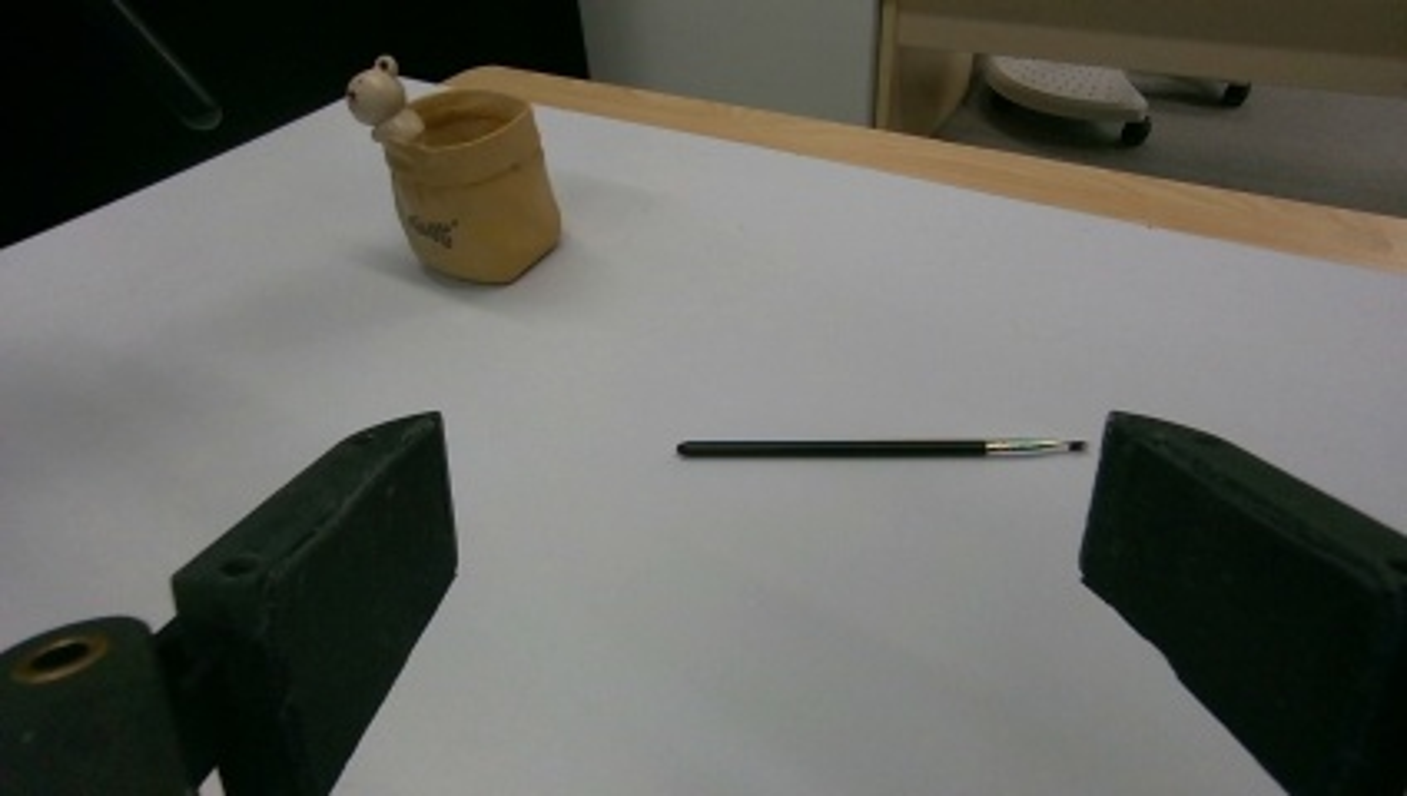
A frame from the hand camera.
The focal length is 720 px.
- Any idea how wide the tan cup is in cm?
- about 7.7 cm
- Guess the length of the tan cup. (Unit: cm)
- about 10.8 cm
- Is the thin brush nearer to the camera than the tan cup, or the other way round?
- the thin brush
